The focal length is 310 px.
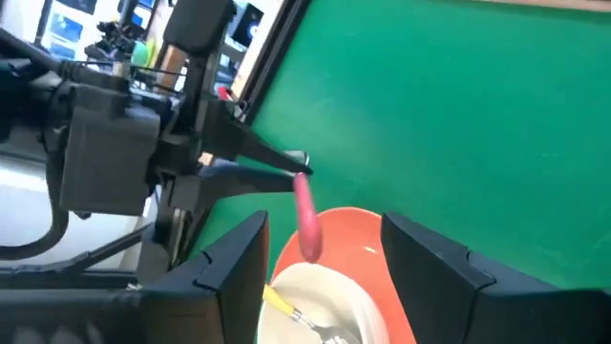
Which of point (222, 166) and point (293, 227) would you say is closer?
point (222, 166)

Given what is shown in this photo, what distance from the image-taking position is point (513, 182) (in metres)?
0.244

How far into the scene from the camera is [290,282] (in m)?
0.321

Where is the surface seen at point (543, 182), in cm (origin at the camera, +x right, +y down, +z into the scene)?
(17.8, 0.8, 22.9)

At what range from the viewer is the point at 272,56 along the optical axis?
59.9 centimetres

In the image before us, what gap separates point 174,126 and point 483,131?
0.250m

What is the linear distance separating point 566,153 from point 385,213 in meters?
0.198

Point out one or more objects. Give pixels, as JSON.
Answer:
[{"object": "pink handle", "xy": [307, 227]}]

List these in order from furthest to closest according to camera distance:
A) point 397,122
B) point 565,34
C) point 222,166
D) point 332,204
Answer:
point 332,204 → point 397,122 → point 565,34 → point 222,166

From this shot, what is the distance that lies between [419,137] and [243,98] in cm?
41.7

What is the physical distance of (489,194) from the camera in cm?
25.6

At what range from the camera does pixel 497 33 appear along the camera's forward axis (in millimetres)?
282

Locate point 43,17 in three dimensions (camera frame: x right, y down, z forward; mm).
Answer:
(-2497, -1478, 2949)

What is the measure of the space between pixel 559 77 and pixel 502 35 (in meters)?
0.068

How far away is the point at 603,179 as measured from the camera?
0.670 feet

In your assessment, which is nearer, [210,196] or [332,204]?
[210,196]

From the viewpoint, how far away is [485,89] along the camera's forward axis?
0.914 feet

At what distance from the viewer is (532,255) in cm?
22.4
